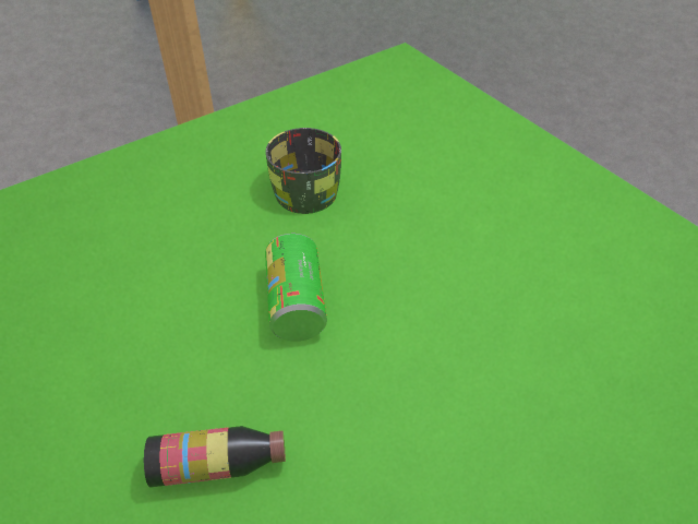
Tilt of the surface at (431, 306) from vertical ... 90 degrees
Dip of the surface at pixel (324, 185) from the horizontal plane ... 87 degrees
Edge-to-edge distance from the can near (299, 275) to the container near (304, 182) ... 9 cm
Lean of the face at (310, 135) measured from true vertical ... 1 degree
